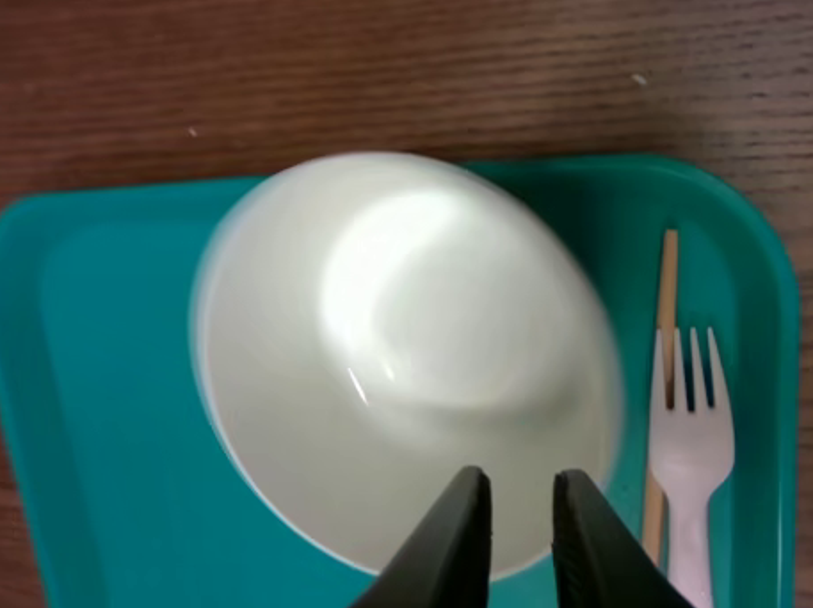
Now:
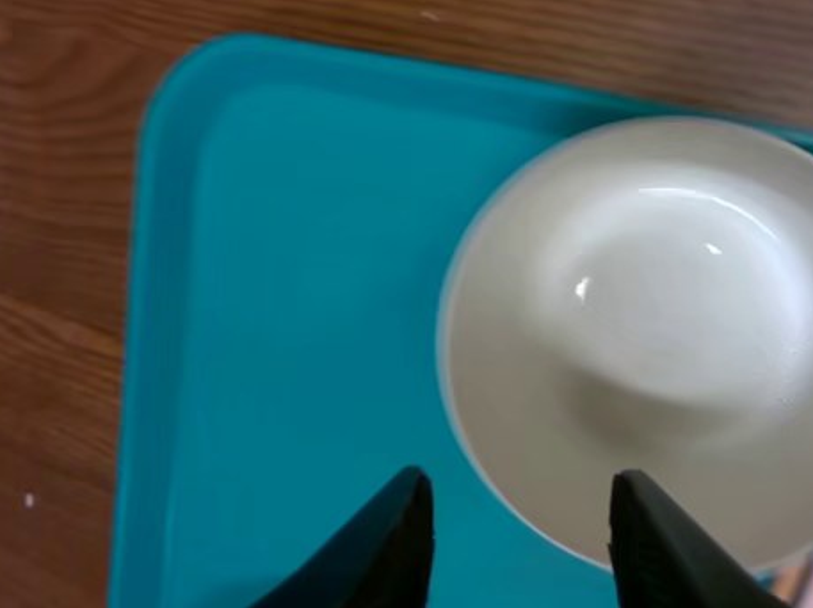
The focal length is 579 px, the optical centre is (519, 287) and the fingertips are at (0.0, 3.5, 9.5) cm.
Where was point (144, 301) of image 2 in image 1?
[24, 453]
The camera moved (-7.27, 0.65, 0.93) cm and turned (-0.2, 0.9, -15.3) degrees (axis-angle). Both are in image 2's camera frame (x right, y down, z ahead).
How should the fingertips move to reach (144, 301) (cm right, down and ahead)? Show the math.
Match in image 1: (24, 453)
Lens distortion: small
Corrected for the turn = (24, 453) rotated by (0.2, -0.9, 15.3) degrees = (-18, 314)
Parallax in x = -18 - 144 = -162 px
Pixels from centre = -18 - 519 = -537 px
Depth = (focal length * move right - pixels from centre * move ahead) / parallax = (579 * (-7.27) - (-537) * 0.93) / (-162) = (-4209.33 - (-499.41)) / (-162) = -3709.92 / (-162) = 22.9 cm
Right of the camera ≈ -15.0 cm
Down from the camera ≈ 0.6 cm
Offset = (right, down, depth) - fingertips = (-15.0, 0.6, 22.9) - (0.0, 3.5, 9.5) = (-15.0, -2.9, 13.4) cm
Between the fingers? no
